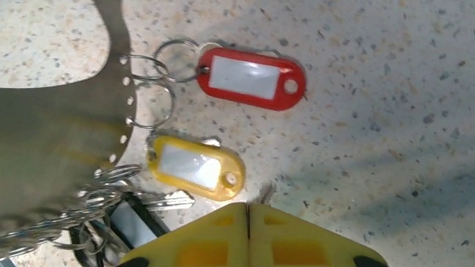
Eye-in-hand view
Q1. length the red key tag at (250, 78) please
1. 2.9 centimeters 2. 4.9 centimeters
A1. 2.

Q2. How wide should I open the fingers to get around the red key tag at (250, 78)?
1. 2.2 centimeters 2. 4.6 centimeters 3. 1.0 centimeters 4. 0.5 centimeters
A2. 1.

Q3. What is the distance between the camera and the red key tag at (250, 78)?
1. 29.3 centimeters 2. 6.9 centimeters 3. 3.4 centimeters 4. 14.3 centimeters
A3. 4.

